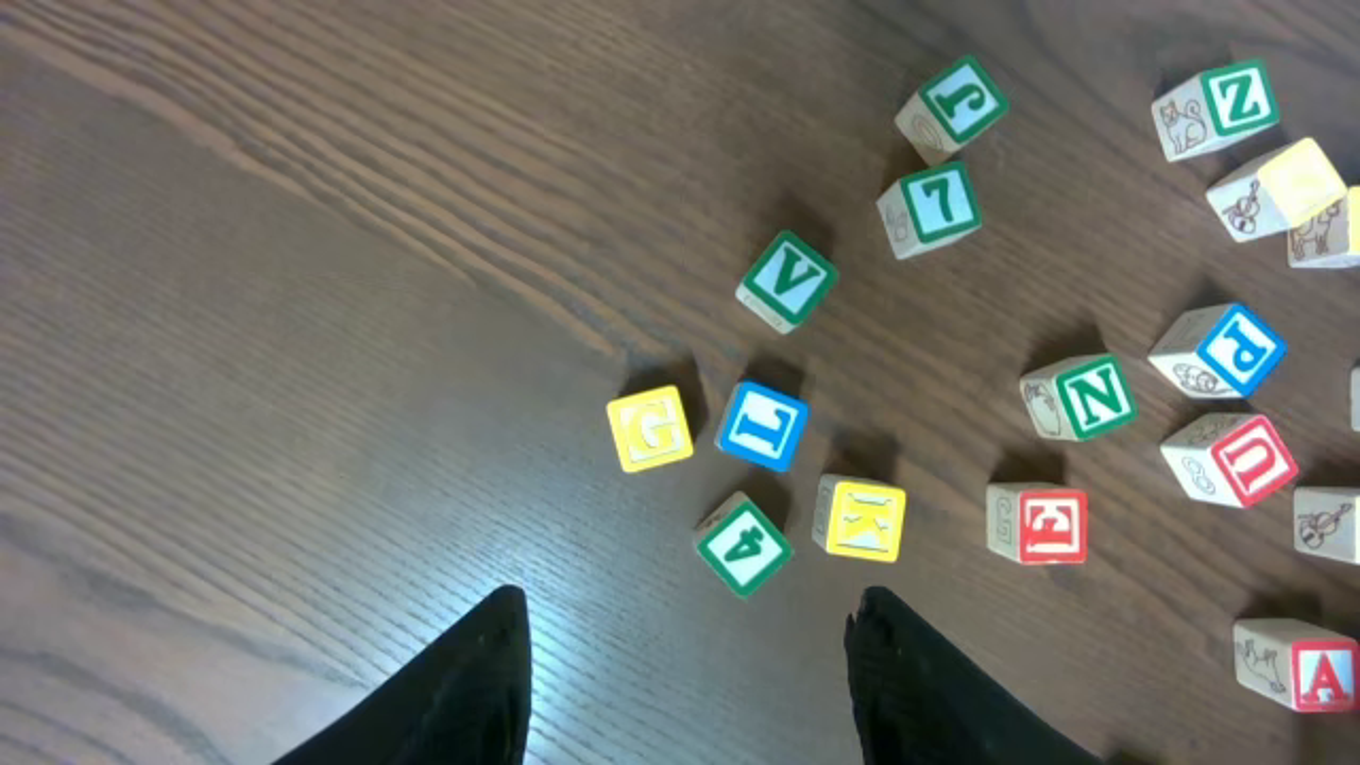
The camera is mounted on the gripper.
After swapping the positions of the blue-faced cube at (1220, 351) and the yellow cube at (649, 426) in an editor, which side of the blue-faced cube at (1220, 351) is the yellow cube at (649, 426) on, left or right?
right
Scanning the photo from the right edge inward, does the blue-faced cube at (1220, 351) show up earlier than the yellow cube at (649, 426)?
yes
